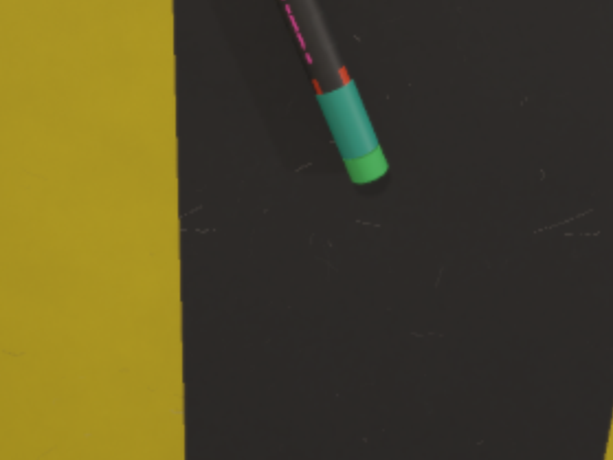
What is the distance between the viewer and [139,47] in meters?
0.341

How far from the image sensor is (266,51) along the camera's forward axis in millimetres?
344

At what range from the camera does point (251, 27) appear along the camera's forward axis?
0.340 m

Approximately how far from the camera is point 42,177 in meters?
0.359
